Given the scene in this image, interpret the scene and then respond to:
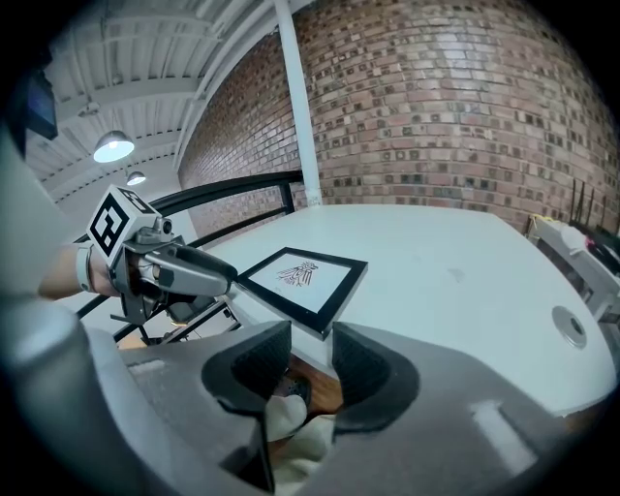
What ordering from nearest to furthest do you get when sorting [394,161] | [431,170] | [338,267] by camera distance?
[338,267]
[431,170]
[394,161]

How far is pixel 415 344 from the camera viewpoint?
0.058 m

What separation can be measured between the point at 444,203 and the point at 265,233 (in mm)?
834

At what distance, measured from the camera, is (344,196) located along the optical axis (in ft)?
2.903

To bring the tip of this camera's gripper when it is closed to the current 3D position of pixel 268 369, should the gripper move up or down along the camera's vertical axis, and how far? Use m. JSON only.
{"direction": "down", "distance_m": 0.018}

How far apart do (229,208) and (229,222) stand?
25.6cm

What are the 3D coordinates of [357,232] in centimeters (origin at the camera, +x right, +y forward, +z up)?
(10.4, 31.8, 4.0)

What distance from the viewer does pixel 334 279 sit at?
0.544ft

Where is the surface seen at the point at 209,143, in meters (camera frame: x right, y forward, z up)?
(-1.380, 1.489, 1.458)

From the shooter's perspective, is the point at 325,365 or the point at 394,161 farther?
the point at 394,161

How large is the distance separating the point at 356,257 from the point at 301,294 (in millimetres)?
116

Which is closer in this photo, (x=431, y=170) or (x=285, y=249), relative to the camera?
(x=285, y=249)

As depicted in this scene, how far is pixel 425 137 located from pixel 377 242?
703 mm

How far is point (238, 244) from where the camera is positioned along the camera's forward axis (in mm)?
370

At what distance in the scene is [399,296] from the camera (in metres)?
0.141

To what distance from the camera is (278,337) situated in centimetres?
8.6

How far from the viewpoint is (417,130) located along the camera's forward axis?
488mm

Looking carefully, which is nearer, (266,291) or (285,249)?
(266,291)

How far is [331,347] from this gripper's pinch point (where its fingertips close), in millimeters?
44

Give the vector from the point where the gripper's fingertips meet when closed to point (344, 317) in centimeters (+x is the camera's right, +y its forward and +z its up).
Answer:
(3.8, 2.4, -1.0)

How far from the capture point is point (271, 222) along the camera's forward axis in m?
0.543

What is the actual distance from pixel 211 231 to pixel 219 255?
10.078ft

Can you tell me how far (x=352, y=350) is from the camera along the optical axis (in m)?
0.074

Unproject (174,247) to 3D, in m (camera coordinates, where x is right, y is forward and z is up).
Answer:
(-0.192, 0.162, 0.005)

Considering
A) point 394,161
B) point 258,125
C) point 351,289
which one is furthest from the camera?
point 258,125

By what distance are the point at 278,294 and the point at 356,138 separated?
89.7 centimetres

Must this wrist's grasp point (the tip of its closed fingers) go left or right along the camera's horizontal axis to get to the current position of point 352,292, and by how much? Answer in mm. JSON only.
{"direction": "right", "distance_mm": 50}
